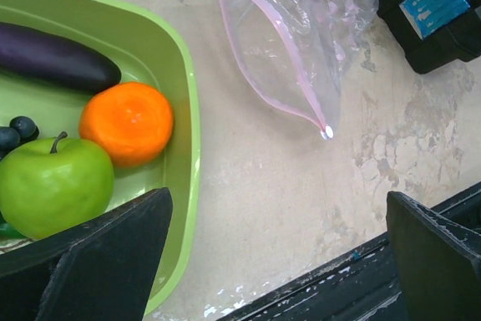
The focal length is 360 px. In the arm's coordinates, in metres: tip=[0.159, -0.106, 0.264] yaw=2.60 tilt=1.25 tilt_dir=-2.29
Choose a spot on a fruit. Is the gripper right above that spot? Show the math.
Fruit: at (127, 119)
Spot straight below the gripper: (182, 236)
Error right in the image ≈ -0.057 m
Error up in the image ≈ 0.100 m
Image right, in the arm's axes = (cos(yaw), sin(yaw)) = (cos(2.60), sin(2.60)) = (-0.857, 0.516)
Image up, in the arm's axes = (-sin(yaw), cos(yaw)) = (-0.516, -0.857)
Move = error right × image right + error up × image up = -0.057 × (-0.857, 0.516) + 0.100 × (-0.516, -0.857) = (-0.003, -0.115) m
Target = tip + move = (0.159, -0.106) + (-0.003, -0.115) = (0.156, -0.221) m
Distance to move = √((-0.003)² + (-0.115)²) = 0.115 m
Lined up (within 0.02 m)? 0.115 ≥ 0.02, so no
